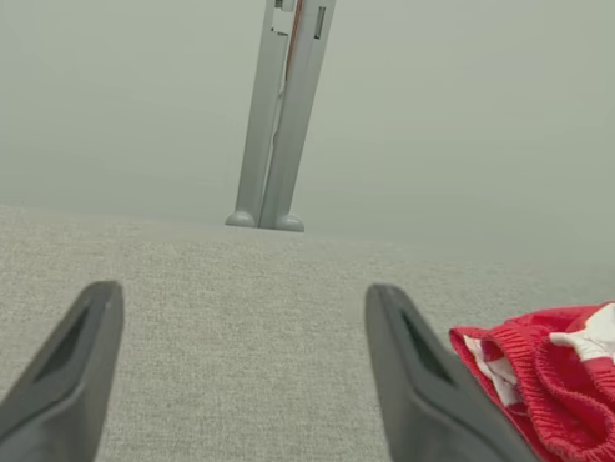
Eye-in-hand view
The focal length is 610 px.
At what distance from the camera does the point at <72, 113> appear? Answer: Its depth is about 69.1 cm.
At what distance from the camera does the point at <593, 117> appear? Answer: Its depth is about 85.1 cm.
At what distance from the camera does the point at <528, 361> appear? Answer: Its depth is about 29.4 cm.
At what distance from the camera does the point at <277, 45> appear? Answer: Its depth is about 71.4 cm.
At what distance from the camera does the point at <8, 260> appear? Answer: Its depth is about 34.5 cm.
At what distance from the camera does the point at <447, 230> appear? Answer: Its depth is about 87.8 cm.
